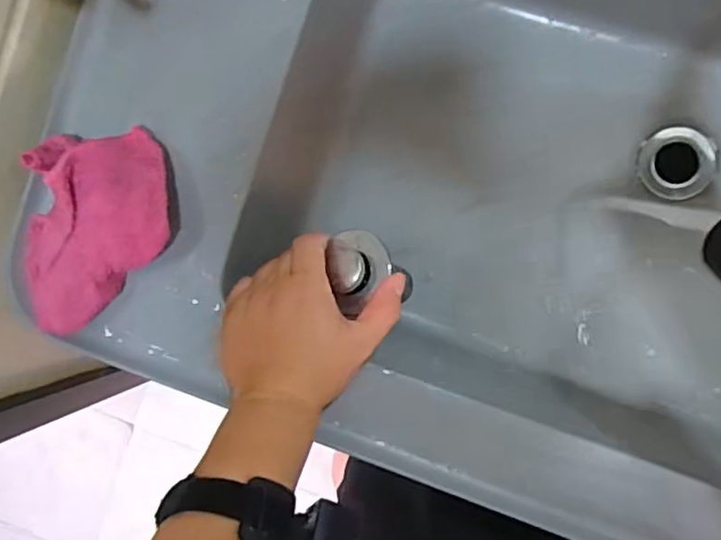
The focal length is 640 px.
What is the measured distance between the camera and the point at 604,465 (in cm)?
43.6

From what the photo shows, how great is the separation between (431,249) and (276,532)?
293 mm

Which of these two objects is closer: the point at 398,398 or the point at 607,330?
the point at 398,398

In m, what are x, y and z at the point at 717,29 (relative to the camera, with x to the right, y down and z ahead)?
(0.277, -0.187, 0.520)

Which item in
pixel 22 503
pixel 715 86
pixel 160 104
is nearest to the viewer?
pixel 160 104

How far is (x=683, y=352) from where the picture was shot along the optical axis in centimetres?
55.0

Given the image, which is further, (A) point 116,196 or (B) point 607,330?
(B) point 607,330

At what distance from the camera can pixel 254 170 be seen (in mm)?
439

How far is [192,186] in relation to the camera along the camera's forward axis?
17.41 inches

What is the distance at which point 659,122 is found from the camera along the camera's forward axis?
54.8 cm

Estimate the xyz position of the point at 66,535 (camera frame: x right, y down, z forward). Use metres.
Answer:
(-0.636, 0.575, 1.350)

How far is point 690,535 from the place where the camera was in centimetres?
41.6

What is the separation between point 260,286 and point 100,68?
0.623ft

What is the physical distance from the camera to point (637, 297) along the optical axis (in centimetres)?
55.9

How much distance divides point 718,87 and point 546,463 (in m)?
0.334

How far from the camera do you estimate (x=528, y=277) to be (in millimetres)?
557

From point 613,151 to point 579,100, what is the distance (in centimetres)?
5.2

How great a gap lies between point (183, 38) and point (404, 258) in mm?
248

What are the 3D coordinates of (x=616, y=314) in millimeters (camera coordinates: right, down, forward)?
(215, 38, 556)

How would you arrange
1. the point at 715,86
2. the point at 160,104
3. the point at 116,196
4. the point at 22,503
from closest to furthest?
1. the point at 116,196
2. the point at 160,104
3. the point at 715,86
4. the point at 22,503

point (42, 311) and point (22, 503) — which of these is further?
point (22, 503)

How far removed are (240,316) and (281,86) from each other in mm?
157

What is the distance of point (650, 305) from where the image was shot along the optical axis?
0.559 m
